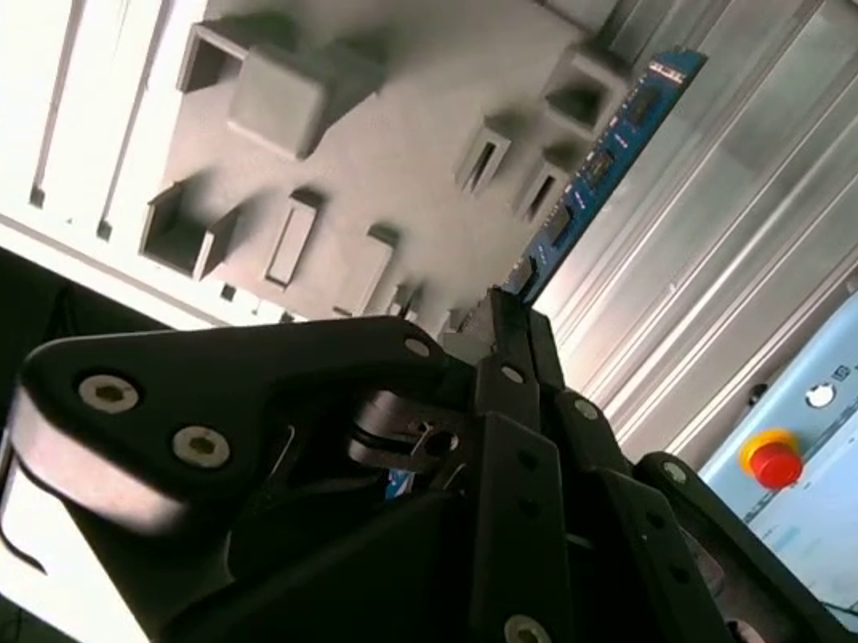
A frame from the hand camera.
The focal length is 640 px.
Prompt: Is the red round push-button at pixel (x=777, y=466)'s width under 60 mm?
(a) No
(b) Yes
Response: b

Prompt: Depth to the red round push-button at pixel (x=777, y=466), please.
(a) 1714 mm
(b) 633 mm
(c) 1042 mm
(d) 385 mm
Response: d

